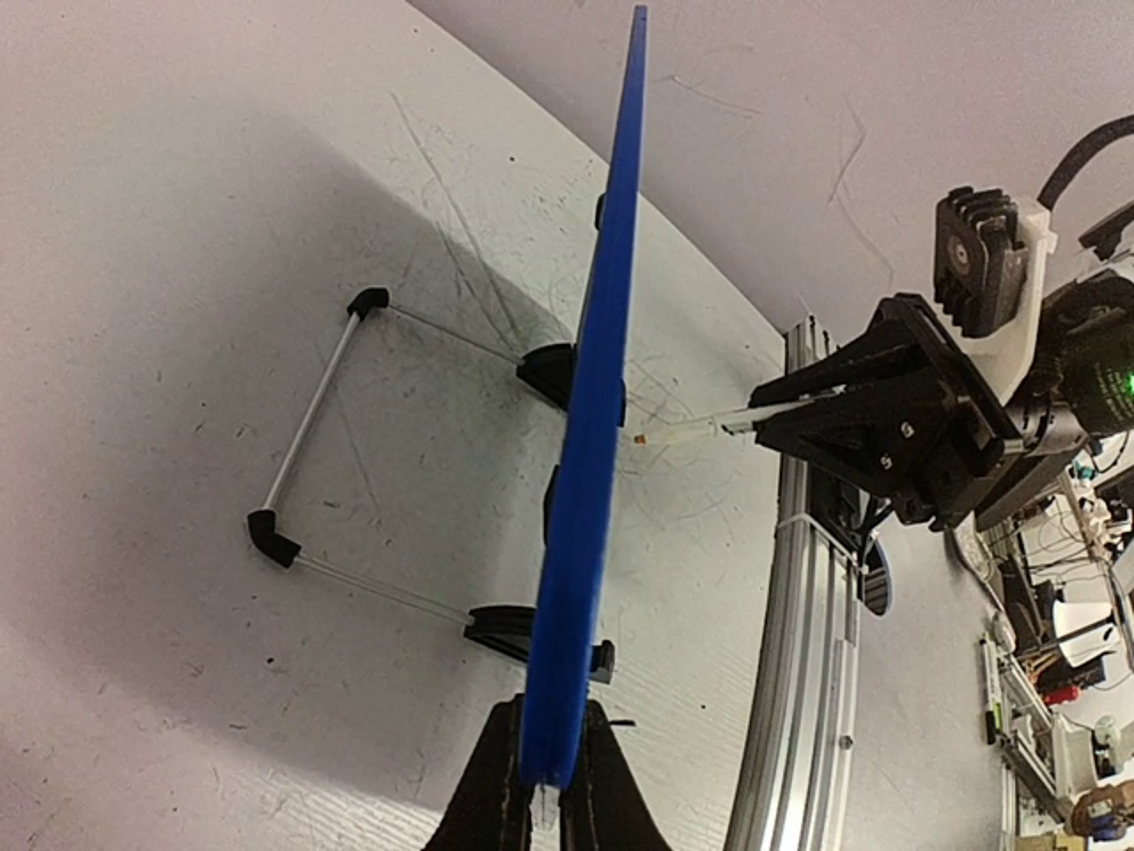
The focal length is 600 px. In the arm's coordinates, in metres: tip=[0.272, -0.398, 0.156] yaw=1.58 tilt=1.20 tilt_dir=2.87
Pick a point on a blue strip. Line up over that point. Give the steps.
Blue strip: pixel (573, 559)
Spot straight below the gripper: (319, 755)
Gap right in the image ≈ -0.027 m (as if seen from straight overhead; perspective puts the point's pixel right of the landing spot)
Gap up in the image ≈ 0.008 m
Image right, in the arm's axes = (cos(yaw), sin(yaw)) = (cos(1.58), sin(1.58)) = (-0.009, 1.000)
Image up, in the arm's axes = (-sin(yaw), cos(yaw)) = (-1.000, -0.009)
Move = gap right * image right + gap up * image up = -0.027 * (-0.009, 1.000) + 0.008 * (-1.000, -0.009) = (-0.008, -0.027) m
Target = tip + move = (0.272, -0.398) + (-0.008, -0.027) = (0.264, -0.425) m
Length of the move = sqrt((-0.008)^2 + (-0.027)^2) = 0.028 m
Lined up before moving (within 0.02 m)? 0.028 >= 0.02, so no
